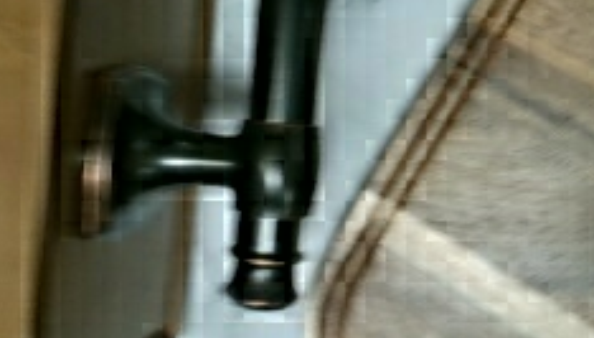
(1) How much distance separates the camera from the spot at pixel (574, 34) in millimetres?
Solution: 274 millimeters
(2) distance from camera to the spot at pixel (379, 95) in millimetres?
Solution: 302 millimeters
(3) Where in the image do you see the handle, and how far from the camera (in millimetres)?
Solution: (285, 57), 226 millimeters
